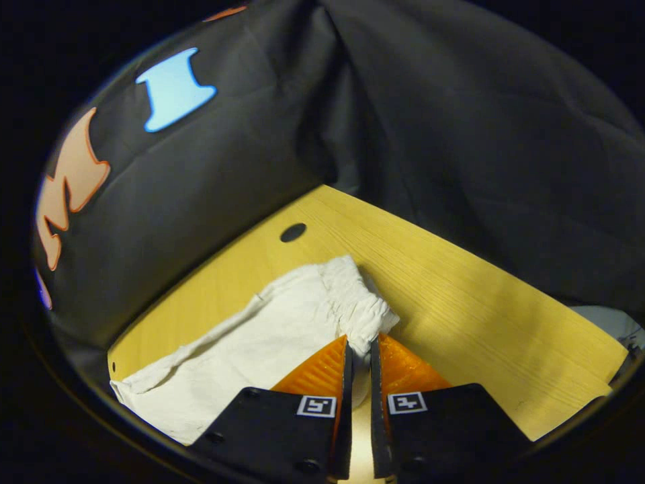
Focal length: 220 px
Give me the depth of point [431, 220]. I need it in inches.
23.2 inches.

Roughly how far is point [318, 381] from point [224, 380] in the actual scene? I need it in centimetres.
20.7 centimetres.

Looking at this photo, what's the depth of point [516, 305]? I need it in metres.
0.140 metres.

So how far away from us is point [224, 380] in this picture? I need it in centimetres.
19.5 centimetres.

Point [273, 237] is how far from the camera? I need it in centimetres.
45.1 centimetres.

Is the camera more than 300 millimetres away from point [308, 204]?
Yes.

